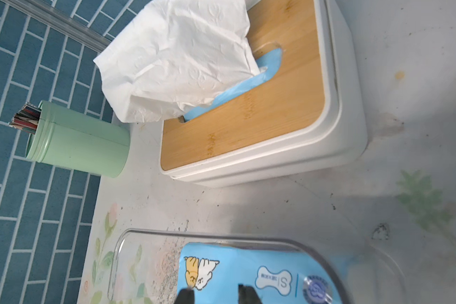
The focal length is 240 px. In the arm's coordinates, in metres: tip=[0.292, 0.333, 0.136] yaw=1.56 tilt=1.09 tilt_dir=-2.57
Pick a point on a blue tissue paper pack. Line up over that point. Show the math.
Blue tissue paper pack: pixel (292, 283)
Spot straight below the gripper: (282, 287)
Offset right in the picture ≈ 0.005 m
Offset up in the picture ≈ 0.002 m
Picture right, in the arm's axes = (cos(yaw), sin(yaw)) = (cos(1.56), sin(1.56)) = (0.011, 1.000)
Picture up, in the arm's axes = (-sin(yaw), cos(yaw)) = (-1.000, 0.011)
Move = offset right × picture right + offset up × picture up = 0.005 × (0.011, 1.000) + 0.002 × (-1.000, 0.011) = (-0.002, 0.005) m
New position = tip + move = (0.292, 0.333) + (-0.002, 0.005) = (0.290, 0.338) m
Length of the move = √((-0.002)² + 0.005²) = 0.005 m
Already lined up (within 0.02 m)? 0.005 < 0.02, so yes
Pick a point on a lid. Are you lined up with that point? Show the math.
Lid: pixel (285, 105)
Spot straight below the gripper: (282, 287)
Offset right in the picture ≈ 0.014 m
Offset up in the picture ≈ 0.101 m
Picture right, in the arm's axes = (cos(yaw), sin(yaw)) = (cos(1.56), sin(1.56)) = (0.011, 1.000)
Picture up, in the arm's axes = (-sin(yaw), cos(yaw)) = (-1.000, 0.011)
Move = offset right × picture right + offset up × picture up = 0.014 × (0.011, 1.000) + 0.101 × (-1.000, 0.011) = (-0.101, 0.015) m
New position = tip + move = (0.292, 0.333) + (-0.101, 0.015) = (0.191, 0.348) m
Length of the move = √((-0.101)² + 0.015²) = 0.102 m
Lined up (within 0.02 m)? 0.102 ≥ 0.02, so no
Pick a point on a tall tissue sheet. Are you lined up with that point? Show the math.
Tall tissue sheet: pixel (179, 55)
Spot straight below the gripper: (282, 287)
Offset right in the picture ≈ -0.036 m
Offset up in the picture ≈ 0.141 m
Picture right, in the arm's axes = (cos(yaw), sin(yaw)) = (cos(1.56), sin(1.56)) = (0.011, 1.000)
Picture up, in the arm's axes = (-sin(yaw), cos(yaw)) = (-1.000, 0.011)
Move = offset right × picture right + offset up × picture up = -0.036 × (0.011, 1.000) + 0.141 × (-1.000, 0.011) = (-0.141, -0.034) m
New position = tip + move = (0.292, 0.333) + (-0.141, -0.034) = (0.151, 0.299) m
Length of the move = √((-0.141)² + (-0.034)²) = 0.145 m
Lined up (within 0.02 m)? 0.145 ≥ 0.02, so no
